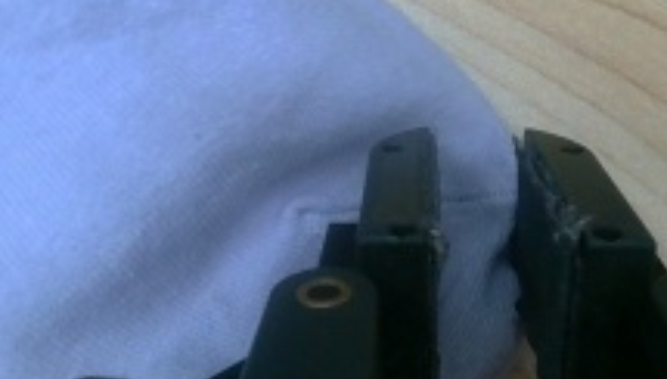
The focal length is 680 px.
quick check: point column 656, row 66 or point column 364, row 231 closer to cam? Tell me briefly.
Point column 364, row 231 is the nearer one.
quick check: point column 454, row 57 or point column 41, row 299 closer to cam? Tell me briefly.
Point column 41, row 299 is the nearer one.
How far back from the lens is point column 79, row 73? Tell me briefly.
The camera is 9.5cm from point column 79, row 73.
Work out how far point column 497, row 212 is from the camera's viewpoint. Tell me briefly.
The camera is 9.3cm from point column 497, row 212.
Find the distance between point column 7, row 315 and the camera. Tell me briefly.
Approximately 9.1cm.
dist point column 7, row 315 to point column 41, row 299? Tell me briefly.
They're about 0.5cm apart.
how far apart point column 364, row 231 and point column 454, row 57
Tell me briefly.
Just about 6.4cm.
